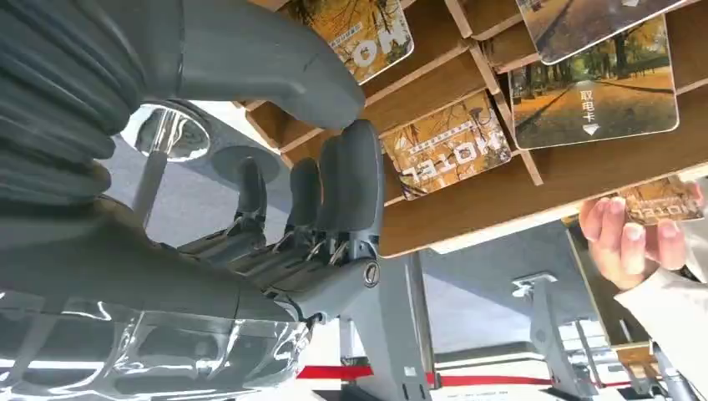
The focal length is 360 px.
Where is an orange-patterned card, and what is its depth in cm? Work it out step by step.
Position in the image: (448, 146)
Edges: (396, 168), (499, 124)
Span in pixels = √((499 − 396)² + (168 − 124)²) = 112 px
Real span ≈ 5.3 cm
Depth = focal length × real span ÷ span in pixels = 360 × 5.3 ÷ 112 = 17.0 cm
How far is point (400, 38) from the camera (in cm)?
13.9
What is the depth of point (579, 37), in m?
0.120
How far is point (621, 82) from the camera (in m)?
0.142
